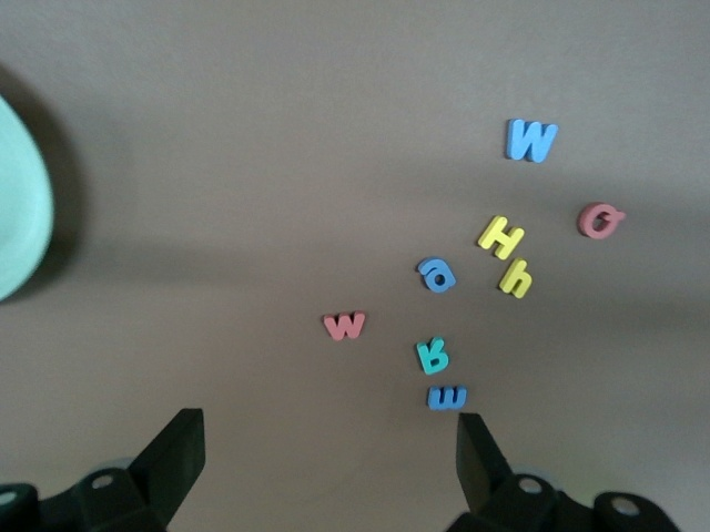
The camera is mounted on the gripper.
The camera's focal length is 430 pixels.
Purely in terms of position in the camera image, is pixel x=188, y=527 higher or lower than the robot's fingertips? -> Lower
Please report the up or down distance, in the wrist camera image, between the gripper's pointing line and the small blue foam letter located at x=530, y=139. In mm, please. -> 153 up
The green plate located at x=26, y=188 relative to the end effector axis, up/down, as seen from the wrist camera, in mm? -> 108 up
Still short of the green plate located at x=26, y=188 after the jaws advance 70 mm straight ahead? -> Yes
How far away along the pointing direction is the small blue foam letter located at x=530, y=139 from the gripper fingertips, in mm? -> 198
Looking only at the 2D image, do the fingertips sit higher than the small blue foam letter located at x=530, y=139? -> No
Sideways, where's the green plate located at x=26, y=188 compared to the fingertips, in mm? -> 228 left
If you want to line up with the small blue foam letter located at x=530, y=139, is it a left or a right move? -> right
